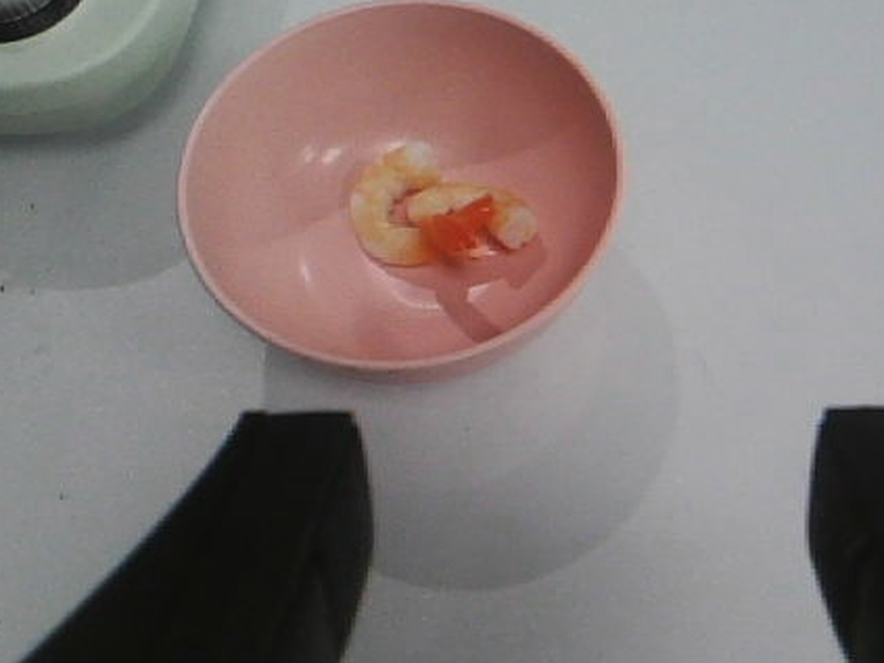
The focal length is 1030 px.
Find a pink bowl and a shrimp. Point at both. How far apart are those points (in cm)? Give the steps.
Pink bowl: pixel (454, 76), depth ≈ 35.8 cm
Shrimp: pixel (408, 170), depth ≈ 35.7 cm
Gap across the image ≈ 3.6 cm
Depth gap = 35.8 - 35.7 = 0.1 cm
Straight-line distance = √(gap across the image² + depth gap²) = √(3.6² + 0.1²) = 3.6 cm
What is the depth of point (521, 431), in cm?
33.2
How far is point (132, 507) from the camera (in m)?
0.317
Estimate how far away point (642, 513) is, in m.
0.319
